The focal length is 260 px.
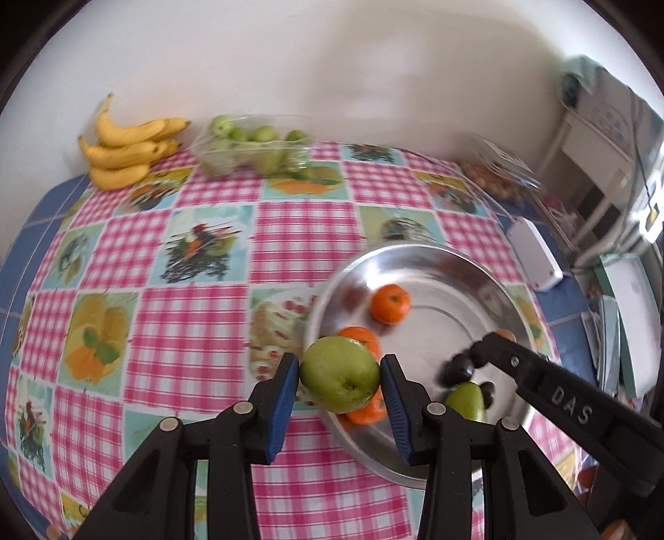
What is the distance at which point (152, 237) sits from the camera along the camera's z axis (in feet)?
0.842

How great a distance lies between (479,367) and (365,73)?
478 millimetres

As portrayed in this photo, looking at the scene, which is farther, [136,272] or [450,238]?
[450,238]

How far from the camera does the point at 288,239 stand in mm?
279

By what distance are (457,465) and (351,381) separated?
0.201 ft

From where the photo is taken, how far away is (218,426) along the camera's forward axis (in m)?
0.061

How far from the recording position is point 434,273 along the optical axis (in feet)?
0.883

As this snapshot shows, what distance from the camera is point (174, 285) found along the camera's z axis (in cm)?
22.9

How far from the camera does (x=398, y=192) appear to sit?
0.354 meters

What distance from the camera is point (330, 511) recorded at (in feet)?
0.472

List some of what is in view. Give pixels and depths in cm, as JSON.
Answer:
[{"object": "tablecloth", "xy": [186, 315], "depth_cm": 21.5}, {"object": "green apple", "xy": [340, 374], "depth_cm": 10.4}, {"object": "steel bowl", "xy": [431, 258], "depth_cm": 26.3}]

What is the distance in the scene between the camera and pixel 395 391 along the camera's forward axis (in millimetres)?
86

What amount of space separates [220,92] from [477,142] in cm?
49.1

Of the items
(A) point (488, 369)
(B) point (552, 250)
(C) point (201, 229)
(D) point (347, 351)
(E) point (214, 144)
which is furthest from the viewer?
(B) point (552, 250)

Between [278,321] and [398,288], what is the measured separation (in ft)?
0.370

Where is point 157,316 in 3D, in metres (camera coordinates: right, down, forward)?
(-0.178, 0.024, 0.209)

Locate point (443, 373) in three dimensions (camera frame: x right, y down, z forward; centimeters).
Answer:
(10.2, 7.7, 21.9)

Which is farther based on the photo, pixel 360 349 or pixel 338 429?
pixel 338 429
